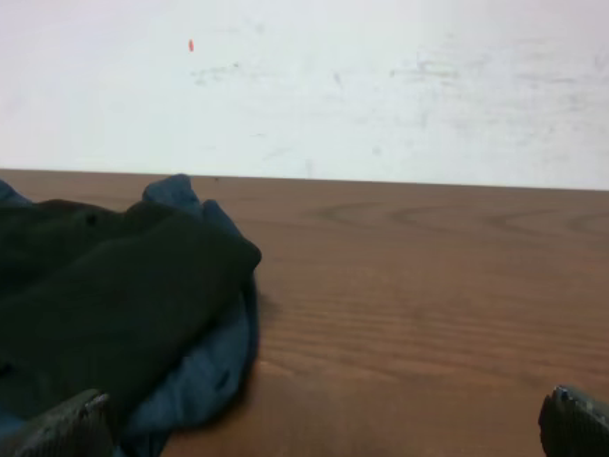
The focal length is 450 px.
How far to the side of the end effector does the black garment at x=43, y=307 lie, in inches?
=> left by 5.8 inches
How far should I advance the hand so its fingertips are level with the black garment, in inches?
=> 4.9 inches
